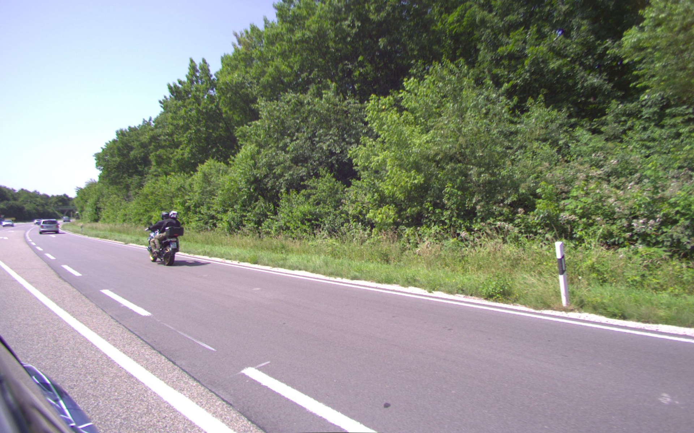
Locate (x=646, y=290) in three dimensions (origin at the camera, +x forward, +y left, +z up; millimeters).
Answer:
(5810, -4913, -1174)

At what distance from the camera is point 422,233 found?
12.5 m

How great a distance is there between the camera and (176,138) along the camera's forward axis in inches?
1537

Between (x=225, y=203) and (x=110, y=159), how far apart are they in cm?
6889

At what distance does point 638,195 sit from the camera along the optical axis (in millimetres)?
8493

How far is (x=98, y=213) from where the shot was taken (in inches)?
2515

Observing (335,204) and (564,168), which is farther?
(335,204)

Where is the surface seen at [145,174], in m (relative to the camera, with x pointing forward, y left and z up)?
(73.33, 39.94, 8.16)

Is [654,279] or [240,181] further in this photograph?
[240,181]

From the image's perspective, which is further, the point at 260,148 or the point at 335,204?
the point at 260,148

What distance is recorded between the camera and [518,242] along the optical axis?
33.4ft

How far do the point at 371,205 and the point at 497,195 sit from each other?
16.2 feet

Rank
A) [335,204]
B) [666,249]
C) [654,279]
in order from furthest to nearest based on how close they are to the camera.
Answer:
[335,204] > [666,249] > [654,279]

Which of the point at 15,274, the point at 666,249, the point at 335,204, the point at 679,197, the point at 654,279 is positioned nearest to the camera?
the point at 654,279

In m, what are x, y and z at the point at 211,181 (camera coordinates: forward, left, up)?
(25.57, 9.23, 2.34)

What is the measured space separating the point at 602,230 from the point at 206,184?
22.7 m

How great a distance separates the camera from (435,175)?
41.8ft

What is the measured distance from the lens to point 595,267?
7.40 metres

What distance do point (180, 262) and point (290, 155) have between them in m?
10.1

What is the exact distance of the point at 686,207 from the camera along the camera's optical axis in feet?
25.4

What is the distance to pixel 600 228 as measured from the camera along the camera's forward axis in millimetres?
8585

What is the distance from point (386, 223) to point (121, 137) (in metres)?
82.6

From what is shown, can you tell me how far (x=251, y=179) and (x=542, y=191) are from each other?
13.7 meters
